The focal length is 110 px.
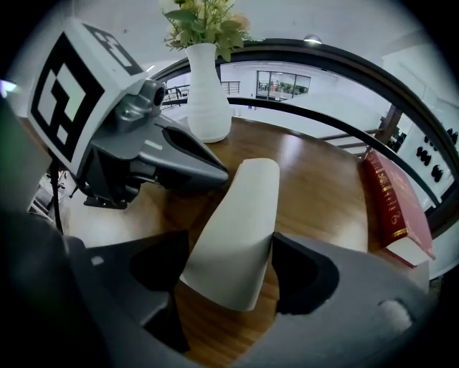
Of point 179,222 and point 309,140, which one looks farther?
point 309,140

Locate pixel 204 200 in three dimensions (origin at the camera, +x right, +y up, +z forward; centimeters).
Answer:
(-3.4, -2.7, 14.2)

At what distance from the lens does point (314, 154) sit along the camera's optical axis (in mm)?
207

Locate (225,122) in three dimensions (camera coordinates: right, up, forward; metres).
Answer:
(-0.008, 0.125, 0.214)

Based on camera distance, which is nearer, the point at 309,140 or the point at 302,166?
the point at 302,166

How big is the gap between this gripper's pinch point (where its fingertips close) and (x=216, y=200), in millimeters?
45

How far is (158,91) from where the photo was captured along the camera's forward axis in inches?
2.74

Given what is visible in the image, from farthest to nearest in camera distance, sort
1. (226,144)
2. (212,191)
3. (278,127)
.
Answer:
(278,127) → (226,144) → (212,191)

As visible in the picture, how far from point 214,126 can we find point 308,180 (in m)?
0.21

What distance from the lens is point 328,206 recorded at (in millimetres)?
124

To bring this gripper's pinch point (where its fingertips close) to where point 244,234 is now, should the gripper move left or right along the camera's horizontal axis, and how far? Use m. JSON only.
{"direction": "right", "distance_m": 0.019}

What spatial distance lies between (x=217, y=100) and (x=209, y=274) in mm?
255

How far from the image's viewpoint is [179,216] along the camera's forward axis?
0.421 feet

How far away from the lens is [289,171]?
17.6 cm

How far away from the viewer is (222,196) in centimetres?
14.6

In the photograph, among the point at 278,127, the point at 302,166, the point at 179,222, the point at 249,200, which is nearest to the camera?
the point at 249,200

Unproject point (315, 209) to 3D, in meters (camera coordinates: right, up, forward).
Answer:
(0.118, -0.040, 0.124)

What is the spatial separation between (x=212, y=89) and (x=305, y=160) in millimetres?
232

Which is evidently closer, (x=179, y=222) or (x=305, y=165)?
(x=179, y=222)

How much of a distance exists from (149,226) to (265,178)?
0.16 metres

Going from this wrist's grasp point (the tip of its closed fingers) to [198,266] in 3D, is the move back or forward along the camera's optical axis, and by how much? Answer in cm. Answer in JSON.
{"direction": "back", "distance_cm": 3.6}

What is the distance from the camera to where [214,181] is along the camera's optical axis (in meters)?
0.12

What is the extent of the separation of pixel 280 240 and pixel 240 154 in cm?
17.7

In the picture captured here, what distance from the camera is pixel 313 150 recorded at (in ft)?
0.72

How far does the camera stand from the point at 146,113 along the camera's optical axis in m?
0.06

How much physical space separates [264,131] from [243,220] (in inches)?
10.98

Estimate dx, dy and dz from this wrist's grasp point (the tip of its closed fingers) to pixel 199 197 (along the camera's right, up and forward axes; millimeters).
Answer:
(-34, 29, 39)
